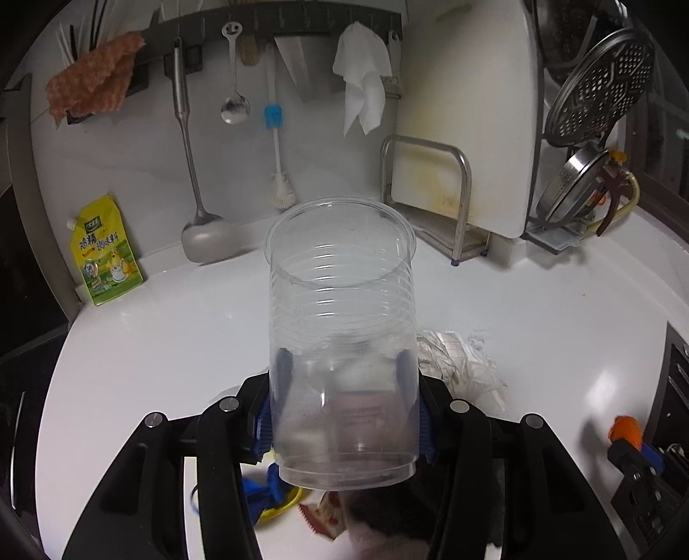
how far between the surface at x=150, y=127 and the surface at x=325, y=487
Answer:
My estimate is 19 in.
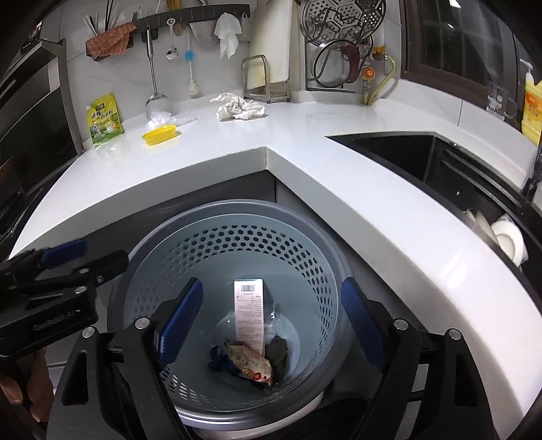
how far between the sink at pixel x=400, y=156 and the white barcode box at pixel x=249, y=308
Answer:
My estimate is 17 in.
